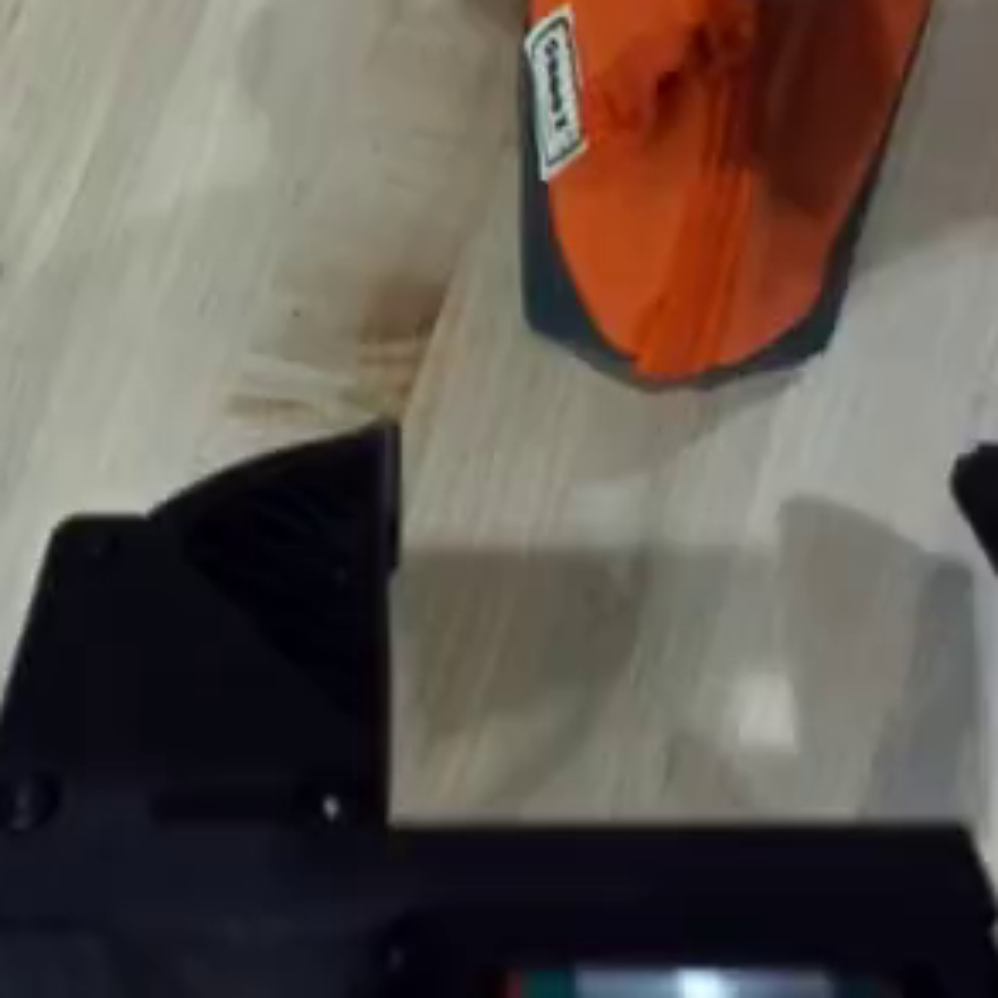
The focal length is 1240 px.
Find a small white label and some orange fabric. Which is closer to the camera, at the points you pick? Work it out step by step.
Small white label: at (553, 42), depth ~ 29.7 cm
Orange fabric: at (740, 80), depth ~ 24.5 cm
Comparison: 24.5 < 29.7
Closer: orange fabric
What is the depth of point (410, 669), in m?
0.310
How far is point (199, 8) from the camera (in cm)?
35.2
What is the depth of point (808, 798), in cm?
30.0
